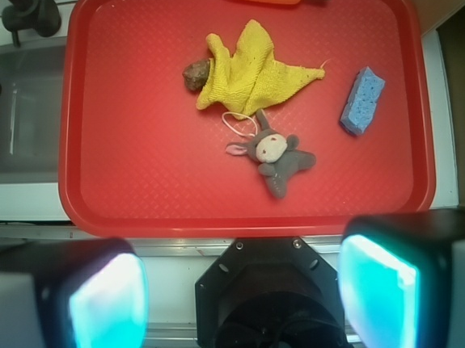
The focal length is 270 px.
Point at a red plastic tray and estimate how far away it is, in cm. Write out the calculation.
Pixel: (145, 182)
Edges: (62, 104), (428, 104)
Size in the image = 428 − 62 = 366 px
Real size ≈ 41.6 cm
Depth = focal length × real size / size in the image = 270 × 41.6 / 366 = 30.7 cm
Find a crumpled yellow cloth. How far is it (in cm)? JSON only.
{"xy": [246, 76], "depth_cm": 27.7}
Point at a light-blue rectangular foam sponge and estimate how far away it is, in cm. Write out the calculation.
Pixel: (362, 99)
Edges: (351, 134), (374, 72)
Size in the image = √((374 − 351)² + (134 − 72)²) = 66 px
Real size ≈ 7.3 cm
Depth = focal length × real size / size in the image = 270 × 7.3 / 66 = 29.9 cm
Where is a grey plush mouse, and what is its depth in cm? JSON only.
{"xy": [275, 154], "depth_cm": 26.5}
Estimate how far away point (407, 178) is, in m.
0.301
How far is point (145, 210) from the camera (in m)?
0.294
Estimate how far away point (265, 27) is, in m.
0.317
